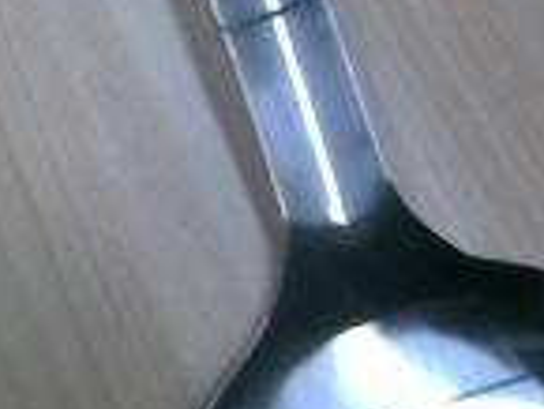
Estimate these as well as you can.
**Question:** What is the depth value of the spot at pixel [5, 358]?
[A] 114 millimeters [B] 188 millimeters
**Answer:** A

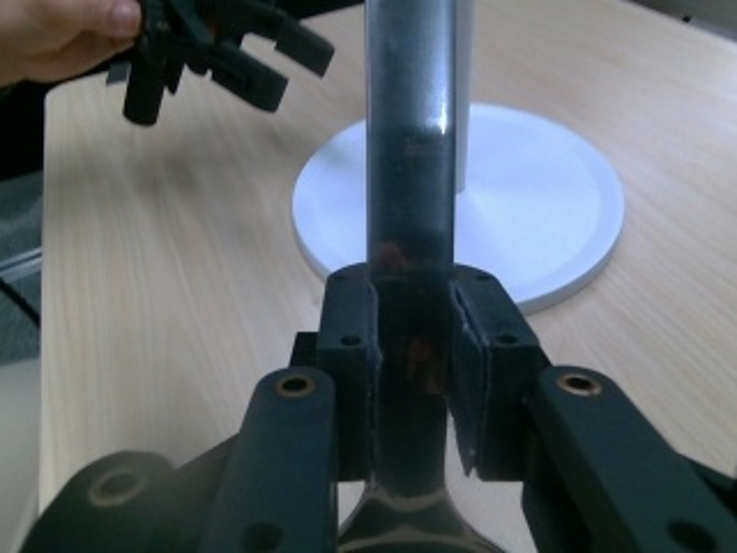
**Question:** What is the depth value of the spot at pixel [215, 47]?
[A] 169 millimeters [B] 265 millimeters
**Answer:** B

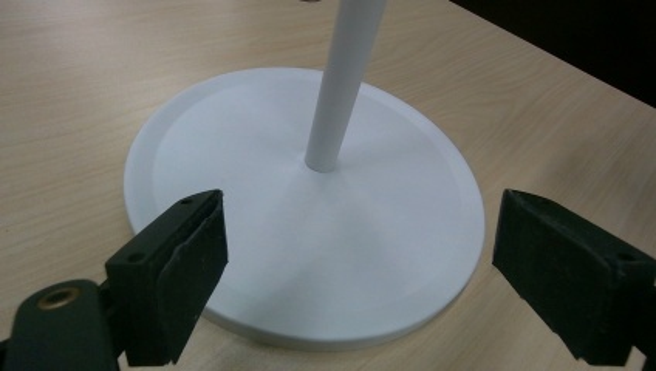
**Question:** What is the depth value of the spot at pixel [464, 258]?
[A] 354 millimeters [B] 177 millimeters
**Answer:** B

